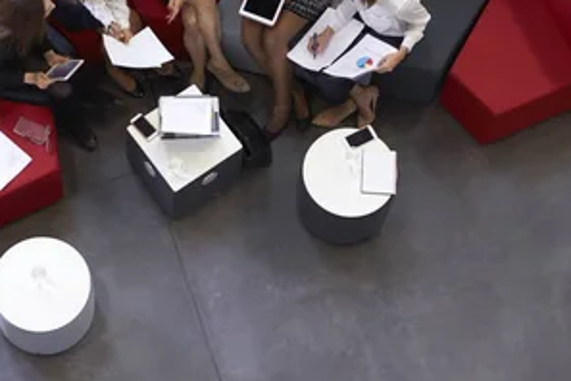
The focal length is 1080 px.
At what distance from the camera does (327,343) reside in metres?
4.82

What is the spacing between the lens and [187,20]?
16.3ft

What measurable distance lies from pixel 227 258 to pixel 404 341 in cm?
88

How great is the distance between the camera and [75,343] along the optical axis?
469 centimetres

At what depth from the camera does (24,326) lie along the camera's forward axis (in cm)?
440

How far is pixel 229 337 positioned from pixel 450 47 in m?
1.69

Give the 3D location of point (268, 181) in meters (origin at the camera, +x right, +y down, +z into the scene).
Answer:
(-0.08, -0.04, 5.11)

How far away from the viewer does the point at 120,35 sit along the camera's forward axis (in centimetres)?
481

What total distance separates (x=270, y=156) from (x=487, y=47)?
3.79 feet

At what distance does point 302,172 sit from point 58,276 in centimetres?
114

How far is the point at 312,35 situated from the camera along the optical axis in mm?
4929

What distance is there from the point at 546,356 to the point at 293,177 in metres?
1.41

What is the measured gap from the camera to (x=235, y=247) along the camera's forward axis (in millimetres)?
4956

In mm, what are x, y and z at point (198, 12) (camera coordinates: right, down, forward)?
(-400, -821, 4963)

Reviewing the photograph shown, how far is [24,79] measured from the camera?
15.3ft

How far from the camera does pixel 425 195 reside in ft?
16.9

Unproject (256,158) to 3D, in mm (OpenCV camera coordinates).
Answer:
(-135, -148, 5036)

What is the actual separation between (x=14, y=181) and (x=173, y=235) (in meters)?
0.76
